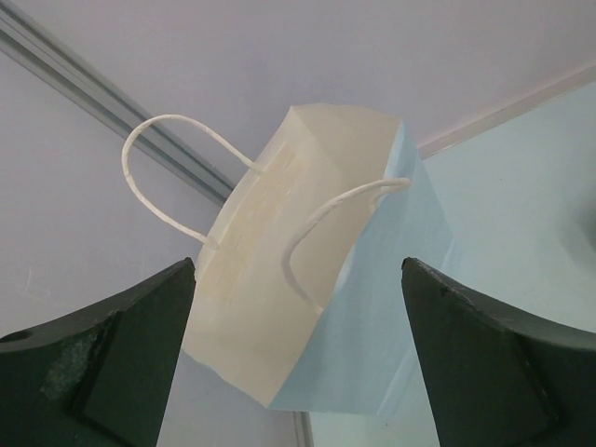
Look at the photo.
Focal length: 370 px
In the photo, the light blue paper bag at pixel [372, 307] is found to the right of the gripper.
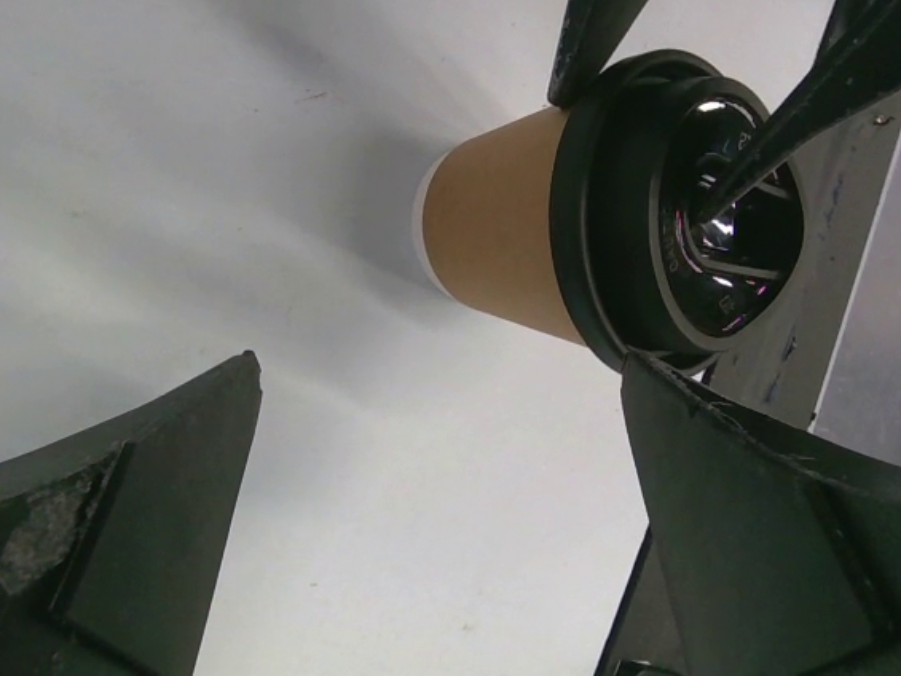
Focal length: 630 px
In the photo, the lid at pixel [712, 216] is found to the right of the gripper.
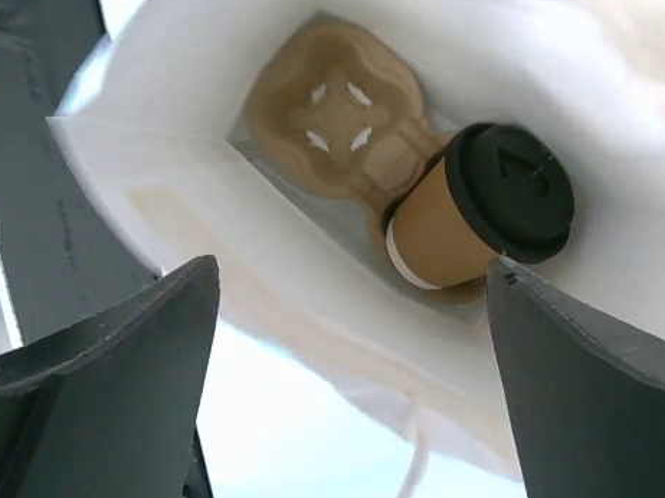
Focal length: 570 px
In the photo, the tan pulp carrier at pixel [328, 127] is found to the left of the gripper.
